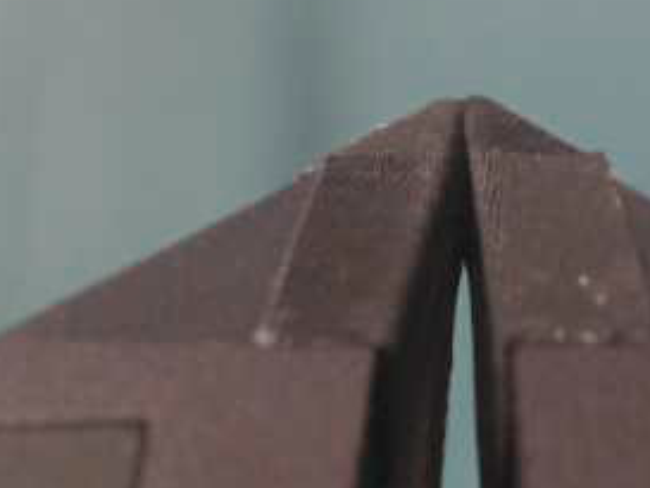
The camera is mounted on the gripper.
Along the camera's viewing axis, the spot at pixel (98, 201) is 38 centimeters out.
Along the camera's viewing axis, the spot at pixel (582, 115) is 39 centimeters out.
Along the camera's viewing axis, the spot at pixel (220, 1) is 40 centimeters out.
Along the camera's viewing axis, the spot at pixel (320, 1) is 40 centimeters out.
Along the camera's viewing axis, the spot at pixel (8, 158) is 39 centimeters out.
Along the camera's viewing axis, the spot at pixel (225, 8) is 40 centimeters out.
